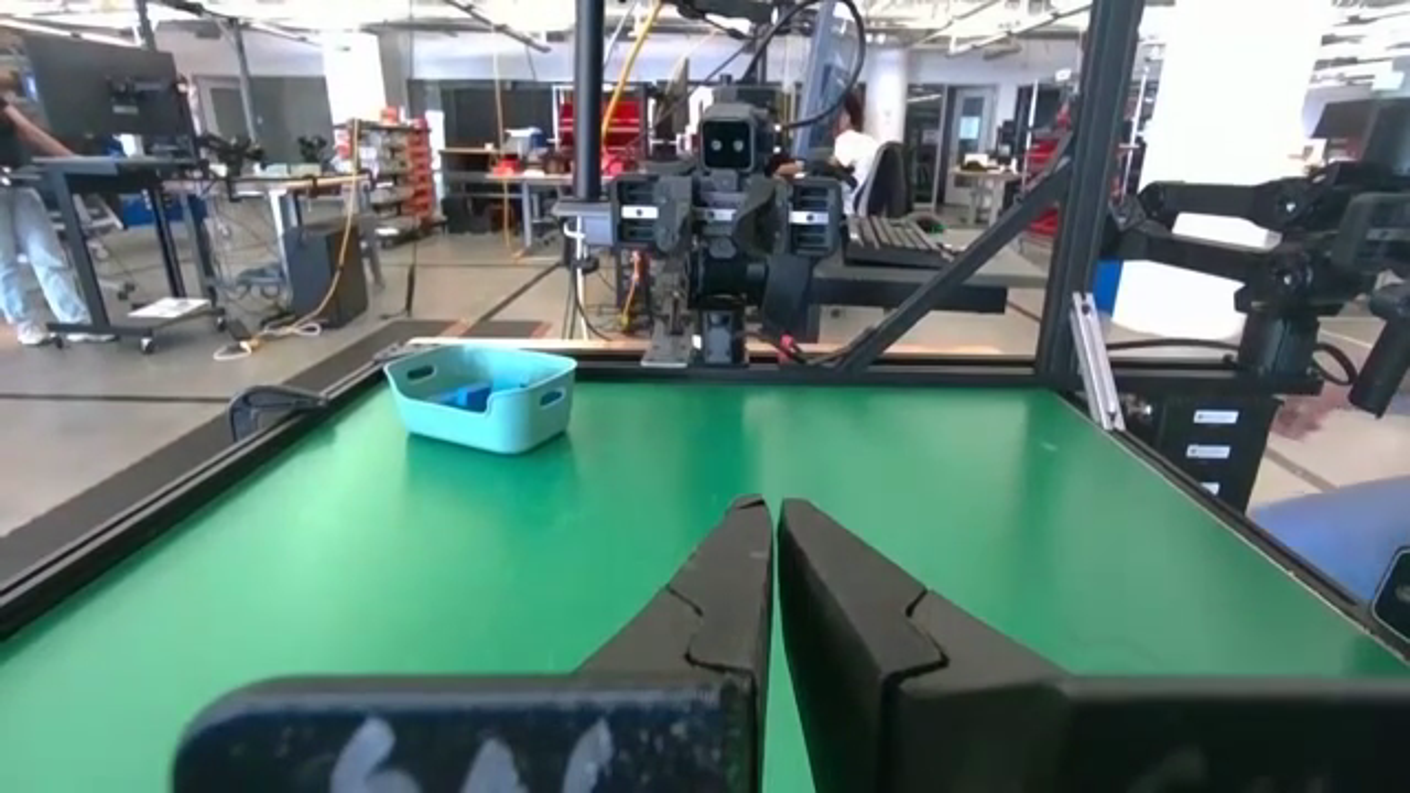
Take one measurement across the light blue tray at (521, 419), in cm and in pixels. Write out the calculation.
True size ≈ 16.3 cm
Edges: (393, 388), (570, 408)
Size in pixels = √((570 - 393)² + (408 - 388)²) = 178 px
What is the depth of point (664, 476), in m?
0.537
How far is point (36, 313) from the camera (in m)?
4.183
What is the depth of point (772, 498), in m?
0.516
